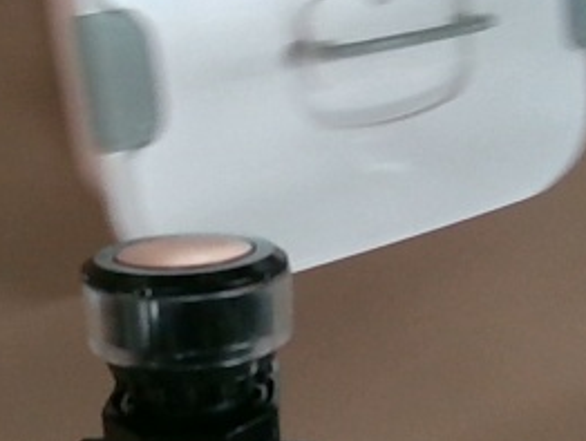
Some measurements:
Query: what's the gap in depth from the orange switch located at (188,321) to the spot at (128,204)
Result: 28.8 centimeters
Query: Compute the depth of the spot at (546,220) in camera coordinates.
Result: 78.5 centimeters
Query: Quick one: the spot at (486,202) nearer the lens than the spot at (260,413)?
Result: No
Query: Is the spot at (468,437) further away from the camera than the spot at (195,45)?
Result: Yes
Query: please estimate depth for the spot at (45,417)
Result: 57.4 centimeters
